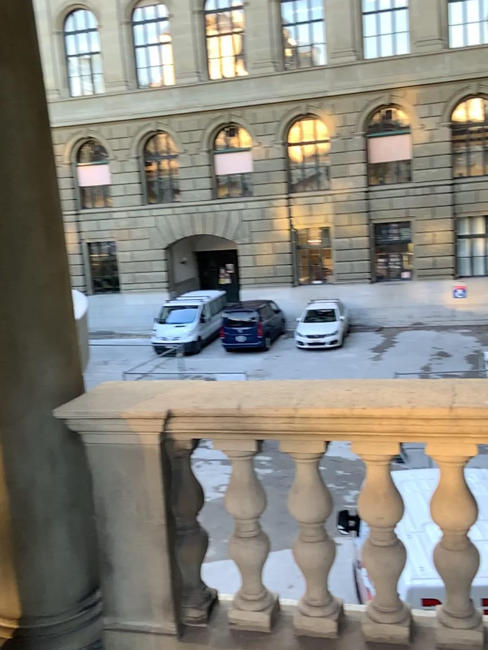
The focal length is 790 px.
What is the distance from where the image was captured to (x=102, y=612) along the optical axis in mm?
2826

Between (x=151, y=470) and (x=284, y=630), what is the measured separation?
0.69 metres

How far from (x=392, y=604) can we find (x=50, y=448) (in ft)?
4.09

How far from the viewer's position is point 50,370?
2.67m

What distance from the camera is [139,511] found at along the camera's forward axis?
260cm

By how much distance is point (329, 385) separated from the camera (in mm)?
2423

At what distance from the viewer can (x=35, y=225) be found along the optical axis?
8.54 ft

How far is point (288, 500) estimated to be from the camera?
8.38 ft

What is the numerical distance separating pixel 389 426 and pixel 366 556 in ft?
1.59

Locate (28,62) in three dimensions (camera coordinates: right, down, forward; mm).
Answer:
(-707, -861, 2572)

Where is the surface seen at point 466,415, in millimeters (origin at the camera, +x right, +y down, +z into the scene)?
(640, 260, 2271)

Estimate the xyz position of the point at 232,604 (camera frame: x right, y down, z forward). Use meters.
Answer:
(-0.04, 0.94, 2.65)

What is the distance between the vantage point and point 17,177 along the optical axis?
8.37ft

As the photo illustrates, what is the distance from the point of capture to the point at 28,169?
8.42ft

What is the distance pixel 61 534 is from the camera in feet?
9.08
